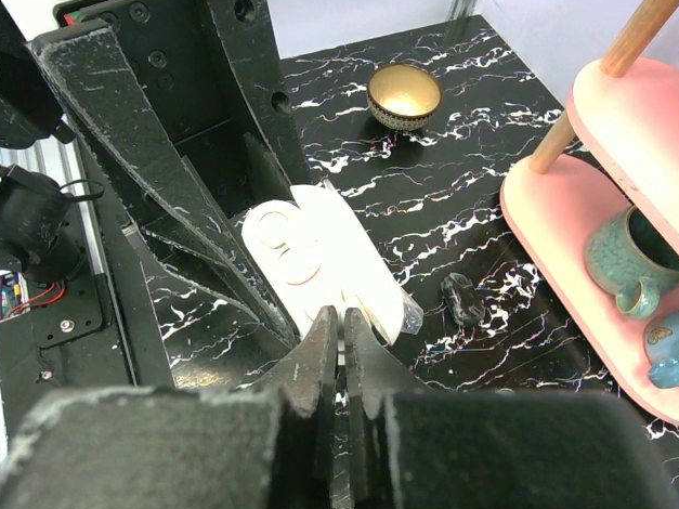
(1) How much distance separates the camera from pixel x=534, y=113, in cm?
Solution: 69.9
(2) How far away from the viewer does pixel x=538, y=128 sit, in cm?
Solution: 68.2
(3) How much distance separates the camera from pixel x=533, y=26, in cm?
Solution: 71.6
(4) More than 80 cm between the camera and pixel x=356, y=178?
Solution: no
